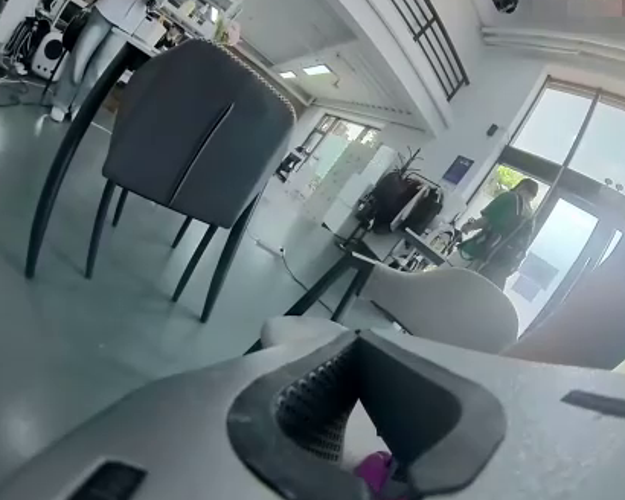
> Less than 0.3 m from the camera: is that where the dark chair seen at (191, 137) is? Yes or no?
no
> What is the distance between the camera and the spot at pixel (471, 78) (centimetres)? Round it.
It's about 288 cm away.
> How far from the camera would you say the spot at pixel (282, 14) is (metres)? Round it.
It's 2.90 m away.
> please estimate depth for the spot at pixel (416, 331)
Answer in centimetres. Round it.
I'd estimate 62 cm.
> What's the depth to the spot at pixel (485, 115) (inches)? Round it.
102 in from the camera.
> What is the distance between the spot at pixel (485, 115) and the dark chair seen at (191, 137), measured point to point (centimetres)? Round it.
407 cm
